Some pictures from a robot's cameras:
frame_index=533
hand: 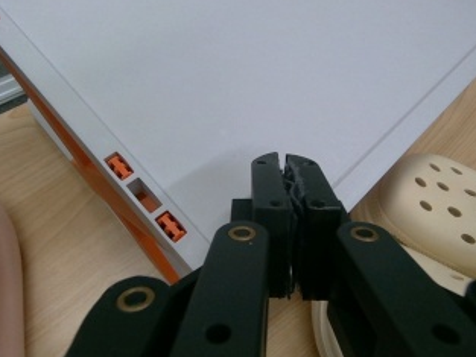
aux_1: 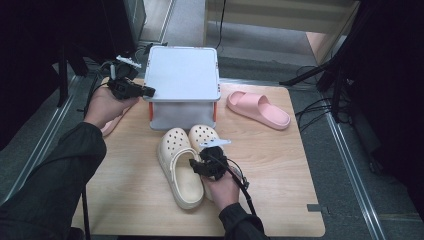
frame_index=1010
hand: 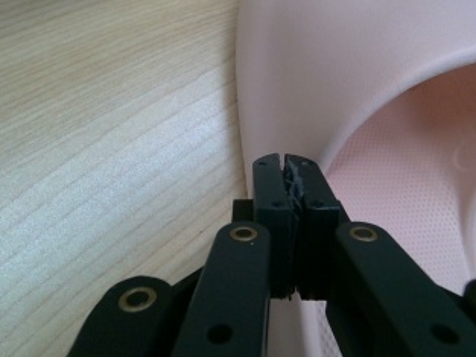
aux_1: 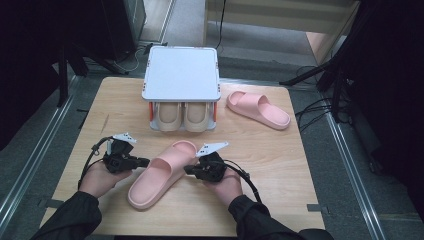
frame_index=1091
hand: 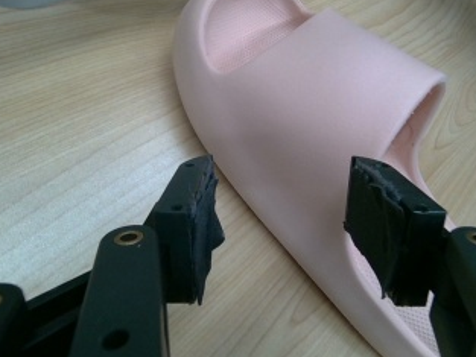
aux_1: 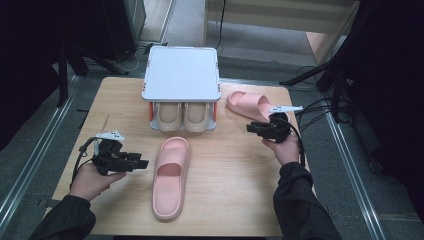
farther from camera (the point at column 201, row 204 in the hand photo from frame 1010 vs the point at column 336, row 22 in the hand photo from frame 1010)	the point at column 201, row 204 in the hand photo from frame 1010
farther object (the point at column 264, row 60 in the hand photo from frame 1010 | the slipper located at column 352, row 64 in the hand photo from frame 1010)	the point at column 264, row 60 in the hand photo from frame 1010
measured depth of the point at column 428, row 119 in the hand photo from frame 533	132 millimeters
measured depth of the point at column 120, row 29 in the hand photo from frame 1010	144 millimeters
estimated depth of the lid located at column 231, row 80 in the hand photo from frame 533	128 millimeters
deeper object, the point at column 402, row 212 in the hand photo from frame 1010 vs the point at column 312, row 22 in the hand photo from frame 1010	the point at column 402, row 212 in the hand photo from frame 1010
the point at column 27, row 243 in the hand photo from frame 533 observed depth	257 millimeters
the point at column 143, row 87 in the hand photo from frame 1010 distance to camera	140 millimeters
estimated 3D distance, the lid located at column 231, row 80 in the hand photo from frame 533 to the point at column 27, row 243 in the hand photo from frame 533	223 millimeters
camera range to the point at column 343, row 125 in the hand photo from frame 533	126 millimeters
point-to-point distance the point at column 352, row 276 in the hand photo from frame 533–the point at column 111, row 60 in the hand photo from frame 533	111 millimeters
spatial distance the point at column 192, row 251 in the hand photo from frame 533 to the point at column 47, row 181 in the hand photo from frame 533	237 millimeters
